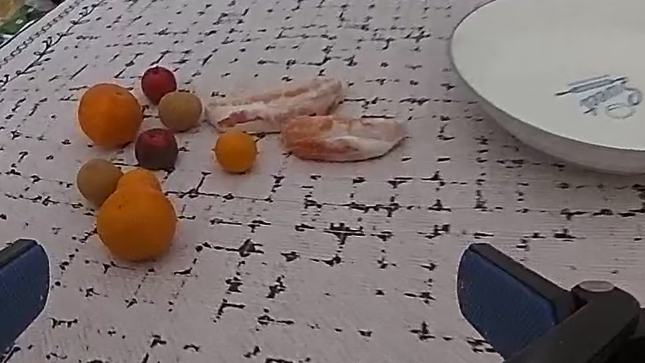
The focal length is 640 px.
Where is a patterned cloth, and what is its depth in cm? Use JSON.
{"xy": [300, 295], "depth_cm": 26.9}
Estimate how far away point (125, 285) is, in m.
0.29
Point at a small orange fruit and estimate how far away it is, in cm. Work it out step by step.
Pixel: (110, 112)
Endpoints: (110, 83), (110, 148)
Size in pixels = 148 - 83 = 65 px
Actual size ≈ 4.1 cm
Distance = focal length · actual size / size in pixels = 640 · 4.1 / 65 = 40.4 cm
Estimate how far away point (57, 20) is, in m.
0.63
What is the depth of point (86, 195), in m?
0.34
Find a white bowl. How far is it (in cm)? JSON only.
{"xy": [605, 78], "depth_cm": 36.5}
